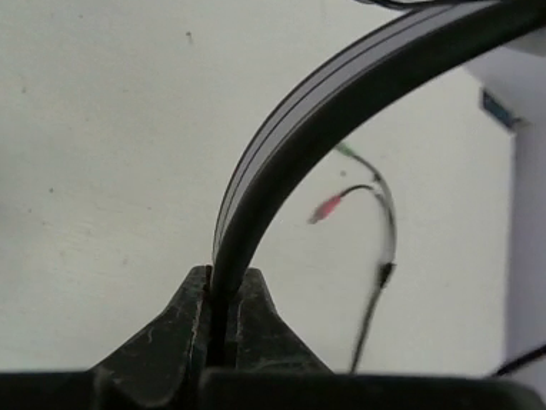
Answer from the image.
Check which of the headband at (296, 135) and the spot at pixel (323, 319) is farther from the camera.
The spot at pixel (323, 319).
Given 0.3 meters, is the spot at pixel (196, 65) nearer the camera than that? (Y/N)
N.
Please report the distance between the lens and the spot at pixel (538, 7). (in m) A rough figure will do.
0.10 meters.
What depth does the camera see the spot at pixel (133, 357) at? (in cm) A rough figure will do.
8 centimeters.
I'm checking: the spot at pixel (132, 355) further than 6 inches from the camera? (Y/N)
N.
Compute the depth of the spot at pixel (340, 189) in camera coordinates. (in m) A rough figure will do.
0.55 meters.
